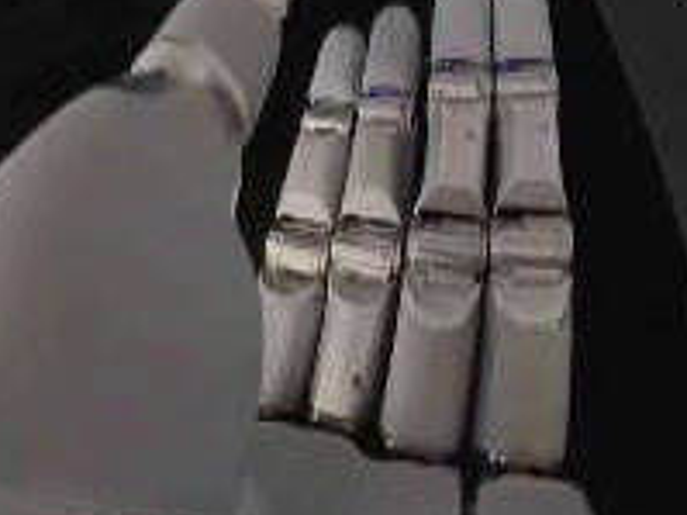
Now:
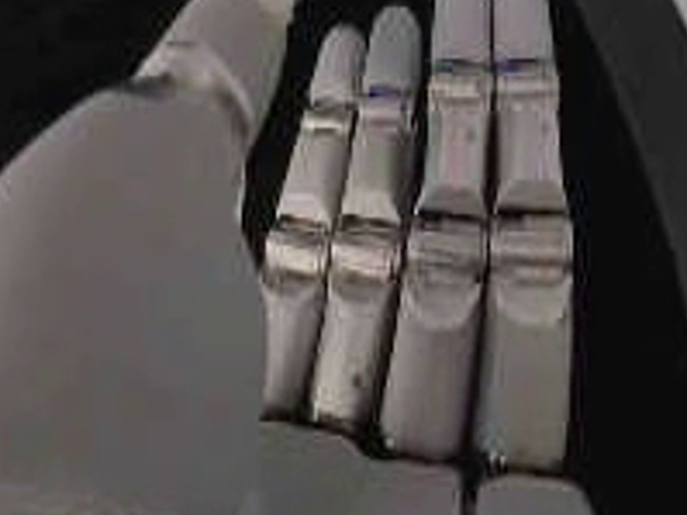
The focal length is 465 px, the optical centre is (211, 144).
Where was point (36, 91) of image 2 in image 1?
[35, 75]
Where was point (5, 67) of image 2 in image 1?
[4, 51]
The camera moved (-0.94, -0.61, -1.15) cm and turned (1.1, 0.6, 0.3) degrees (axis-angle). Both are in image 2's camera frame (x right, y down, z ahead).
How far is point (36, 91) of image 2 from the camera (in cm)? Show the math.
Same point in image 1: (35, 75)
Lens distortion: too large to triangulate
Depth by eye ≈ 97.6 cm
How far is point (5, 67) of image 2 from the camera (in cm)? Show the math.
Same point in image 1: (4, 51)
Lens distortion: too large to triangulate
Depth by eye ≈ 103.8 cm
